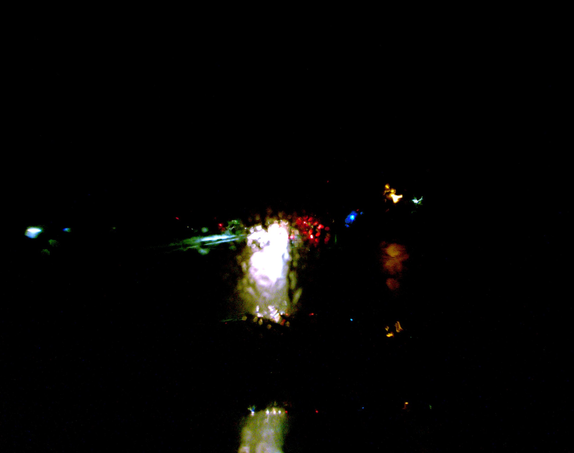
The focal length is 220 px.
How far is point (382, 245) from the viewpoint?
16840 millimetres

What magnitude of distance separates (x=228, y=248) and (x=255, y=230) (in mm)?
5556

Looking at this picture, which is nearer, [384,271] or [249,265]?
[384,271]

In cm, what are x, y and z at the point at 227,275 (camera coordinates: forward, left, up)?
(723, 191, -155)

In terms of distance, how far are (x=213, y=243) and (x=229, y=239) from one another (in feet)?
18.1

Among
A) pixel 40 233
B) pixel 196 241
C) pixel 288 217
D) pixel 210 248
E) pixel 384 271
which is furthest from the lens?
pixel 40 233

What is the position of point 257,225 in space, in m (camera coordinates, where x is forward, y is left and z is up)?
(21.13, 2.84, 0.11)

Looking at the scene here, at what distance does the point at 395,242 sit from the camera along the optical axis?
2069cm

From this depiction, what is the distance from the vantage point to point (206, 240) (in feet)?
68.5

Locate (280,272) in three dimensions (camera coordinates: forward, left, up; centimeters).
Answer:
(741, 20, -152)

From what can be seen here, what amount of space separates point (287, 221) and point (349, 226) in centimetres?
3710

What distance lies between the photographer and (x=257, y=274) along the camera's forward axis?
7417 mm

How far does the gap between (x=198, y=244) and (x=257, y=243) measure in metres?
5.26

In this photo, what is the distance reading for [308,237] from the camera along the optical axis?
12.5m

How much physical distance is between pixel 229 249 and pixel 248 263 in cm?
621

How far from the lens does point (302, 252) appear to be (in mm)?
12441

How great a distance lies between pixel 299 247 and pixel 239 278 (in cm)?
608

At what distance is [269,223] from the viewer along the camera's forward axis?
21.5 m

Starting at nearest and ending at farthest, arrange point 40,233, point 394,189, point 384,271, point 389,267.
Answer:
1. point 384,271
2. point 389,267
3. point 394,189
4. point 40,233

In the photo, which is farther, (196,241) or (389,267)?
(196,241)

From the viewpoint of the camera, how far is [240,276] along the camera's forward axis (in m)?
6.98

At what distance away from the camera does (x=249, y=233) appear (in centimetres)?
2148

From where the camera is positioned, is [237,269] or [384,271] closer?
[384,271]
